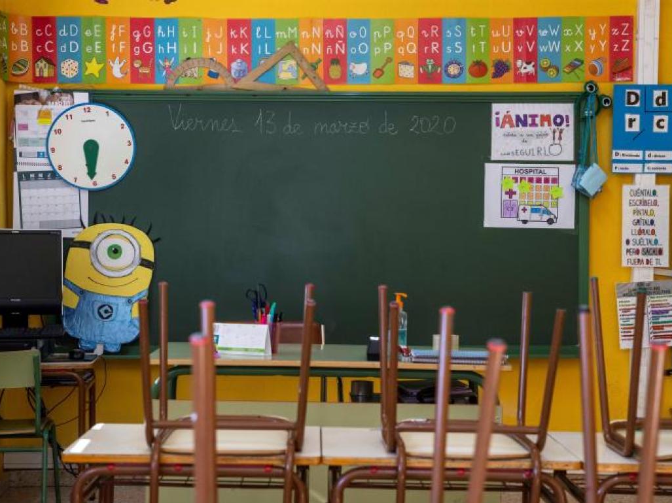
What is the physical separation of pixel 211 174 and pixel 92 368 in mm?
1162

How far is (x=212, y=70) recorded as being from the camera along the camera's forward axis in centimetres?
455

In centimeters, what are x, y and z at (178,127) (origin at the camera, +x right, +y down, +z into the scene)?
(-82, -65, 452)

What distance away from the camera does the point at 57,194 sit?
4.51 m

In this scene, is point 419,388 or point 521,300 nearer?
point 419,388

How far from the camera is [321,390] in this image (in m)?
3.87

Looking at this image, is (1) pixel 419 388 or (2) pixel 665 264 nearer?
(1) pixel 419 388

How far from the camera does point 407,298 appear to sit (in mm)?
4513

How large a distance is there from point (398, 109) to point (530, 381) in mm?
1591

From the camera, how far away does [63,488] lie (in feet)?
14.2

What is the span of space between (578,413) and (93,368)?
101 inches

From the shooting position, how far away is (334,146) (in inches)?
179

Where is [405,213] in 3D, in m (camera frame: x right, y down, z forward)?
(0.36, -0.20, 4.55)

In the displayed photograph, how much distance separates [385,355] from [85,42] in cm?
335

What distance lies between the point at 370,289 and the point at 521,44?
1504 mm

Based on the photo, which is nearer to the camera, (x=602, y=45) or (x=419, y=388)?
(x=419, y=388)

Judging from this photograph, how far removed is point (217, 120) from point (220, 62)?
0.31m

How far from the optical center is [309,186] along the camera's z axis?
14.9ft

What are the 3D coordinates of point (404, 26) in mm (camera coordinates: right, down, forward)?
(359, -1179, 4556)

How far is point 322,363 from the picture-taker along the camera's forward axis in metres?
3.65

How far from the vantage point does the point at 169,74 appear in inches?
179
